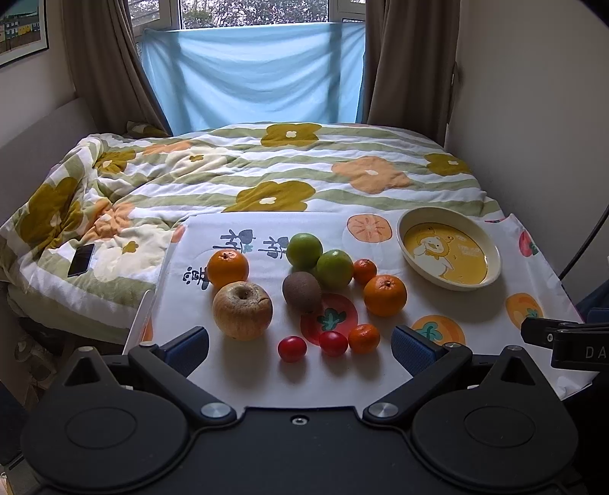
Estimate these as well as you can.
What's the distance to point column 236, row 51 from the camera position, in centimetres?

approx. 123.9 cm

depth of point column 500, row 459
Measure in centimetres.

approx. 3.6 cm

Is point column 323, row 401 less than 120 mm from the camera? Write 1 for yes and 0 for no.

0

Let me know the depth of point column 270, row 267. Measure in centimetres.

approx. 43.4 cm

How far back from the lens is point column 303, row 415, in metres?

approx. 0.062 m

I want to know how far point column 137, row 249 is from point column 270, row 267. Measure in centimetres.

approx. 52.2 cm

